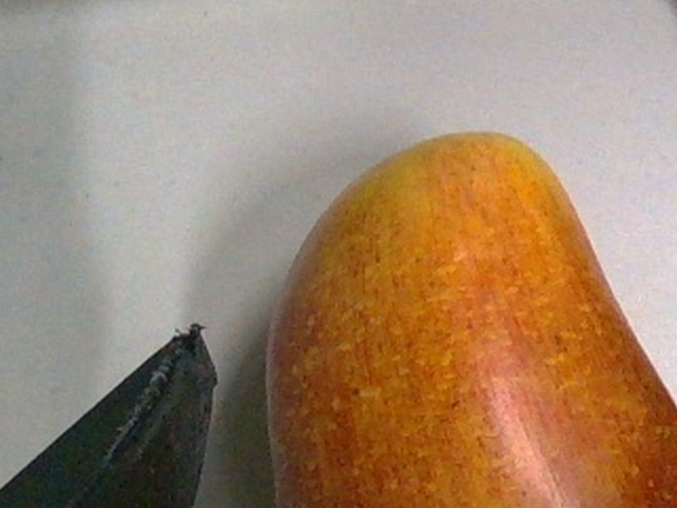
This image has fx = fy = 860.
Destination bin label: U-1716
does the camera sit more than 6 cm from the point at 452,258
True or false?
true
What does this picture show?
A close-up of a speckled orange-red fruit that looks like a mango on a whitish surface, with a dark pointed gripper tip at the lower left.
Let me know the depth of the point at 505,431.
10.0 cm
Range to the point at 39,138?
18.4 cm
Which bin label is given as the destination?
U-1716
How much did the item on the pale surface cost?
Can't tell from the photo
Length of the straight line joining the point at 39,138 and the point at 505,431?
12.4 cm
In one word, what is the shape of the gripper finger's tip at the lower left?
Pointed
